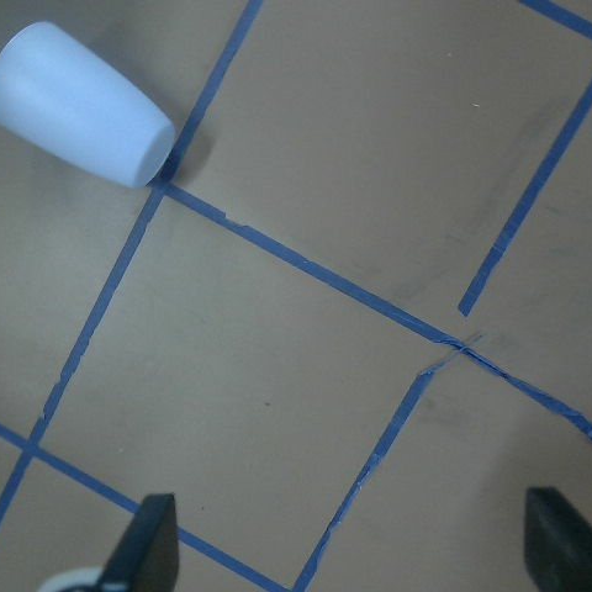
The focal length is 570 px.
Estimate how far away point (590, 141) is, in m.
0.399
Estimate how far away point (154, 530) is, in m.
0.126
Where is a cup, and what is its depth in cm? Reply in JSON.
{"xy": [53, 93], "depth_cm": 36.3}
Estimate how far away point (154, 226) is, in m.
0.437
